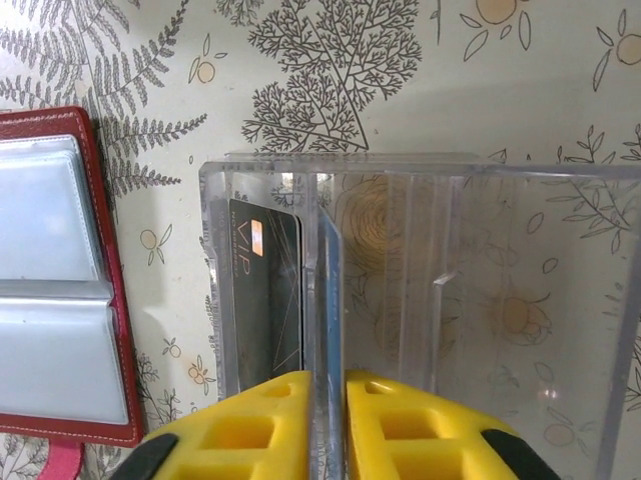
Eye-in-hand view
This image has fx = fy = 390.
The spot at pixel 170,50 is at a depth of 0.149 meters.
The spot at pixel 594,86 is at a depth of 0.120 meters.
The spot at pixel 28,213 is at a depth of 0.167 meters.
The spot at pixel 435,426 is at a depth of 0.069 meters.
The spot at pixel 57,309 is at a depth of 0.176 meters.
